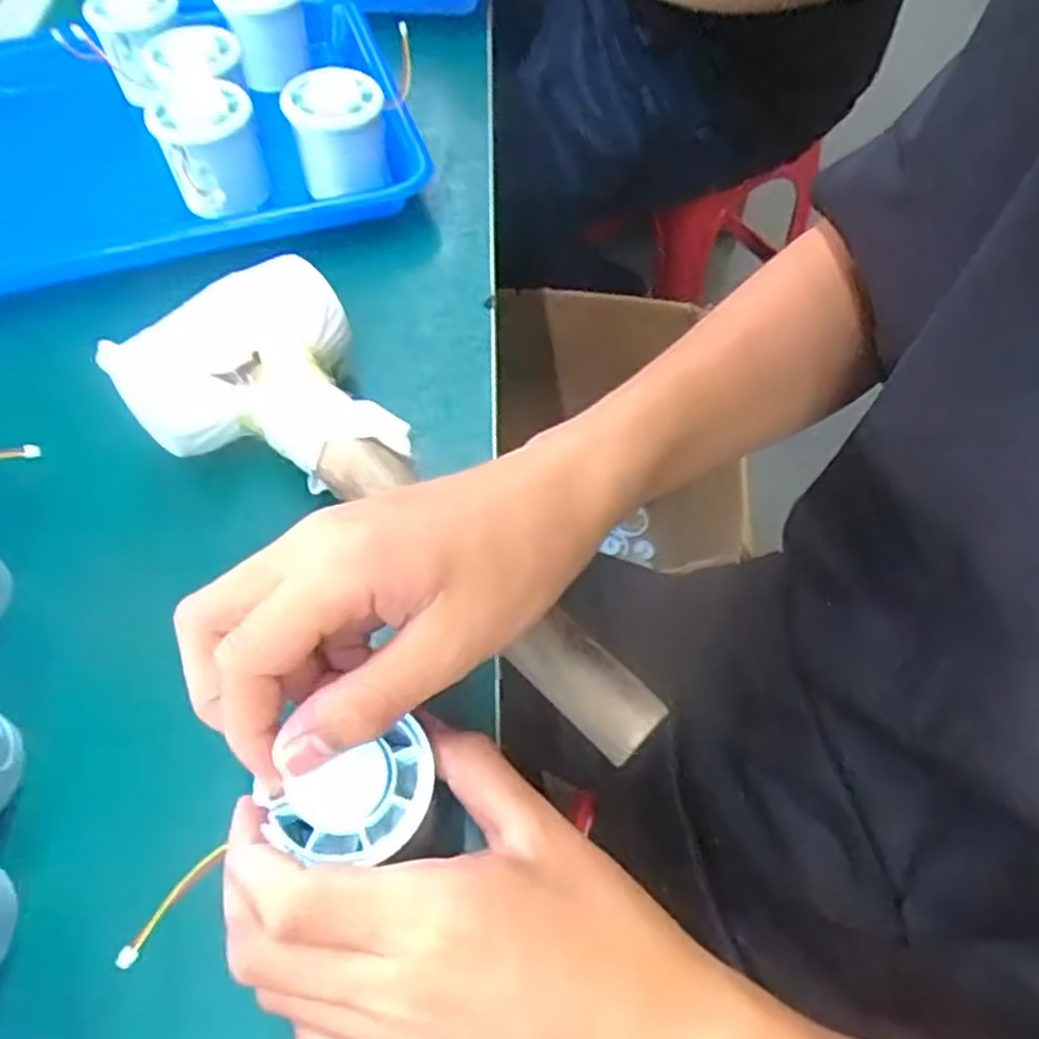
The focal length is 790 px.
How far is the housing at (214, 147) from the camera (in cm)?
46.1
